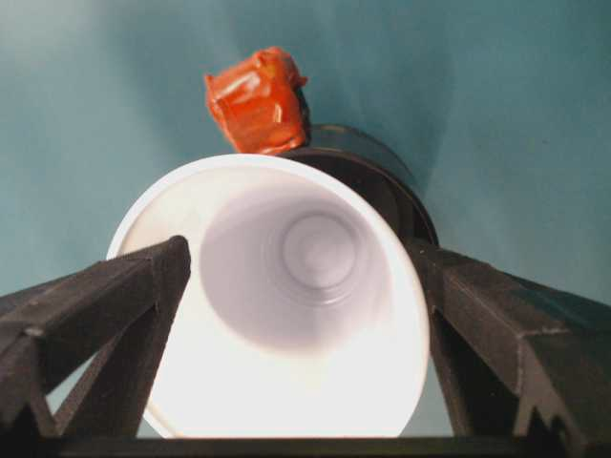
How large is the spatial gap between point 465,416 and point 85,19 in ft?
0.65

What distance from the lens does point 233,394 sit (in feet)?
0.53

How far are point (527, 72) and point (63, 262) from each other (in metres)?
0.20

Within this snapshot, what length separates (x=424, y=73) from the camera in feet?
0.71

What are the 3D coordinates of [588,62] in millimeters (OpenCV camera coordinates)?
(97, -70, 212)

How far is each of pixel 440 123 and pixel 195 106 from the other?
3.63 inches

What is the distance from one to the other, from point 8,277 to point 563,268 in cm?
23.3

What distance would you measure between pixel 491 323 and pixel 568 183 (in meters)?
0.17

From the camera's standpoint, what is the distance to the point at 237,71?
0.511ft

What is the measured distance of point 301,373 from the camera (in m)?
0.17

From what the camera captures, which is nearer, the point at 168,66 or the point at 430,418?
the point at 168,66

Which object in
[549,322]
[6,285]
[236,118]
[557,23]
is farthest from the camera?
[6,285]

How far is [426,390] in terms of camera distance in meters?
0.26

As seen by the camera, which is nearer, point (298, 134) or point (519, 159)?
point (298, 134)

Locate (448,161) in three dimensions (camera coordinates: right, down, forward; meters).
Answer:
(0.050, -0.036, 0.227)

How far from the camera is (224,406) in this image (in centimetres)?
15.7

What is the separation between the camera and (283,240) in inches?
7.76

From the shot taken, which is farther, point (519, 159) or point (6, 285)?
point (6, 285)

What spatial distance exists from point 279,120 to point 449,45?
9.0cm

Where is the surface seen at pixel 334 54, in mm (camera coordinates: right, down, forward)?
(6, -73, 216)

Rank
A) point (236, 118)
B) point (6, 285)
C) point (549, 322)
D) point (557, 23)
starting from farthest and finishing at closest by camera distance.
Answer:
point (6, 285)
point (557, 23)
point (236, 118)
point (549, 322)

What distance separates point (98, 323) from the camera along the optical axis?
8.1 centimetres

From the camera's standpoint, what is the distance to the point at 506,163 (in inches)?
8.90
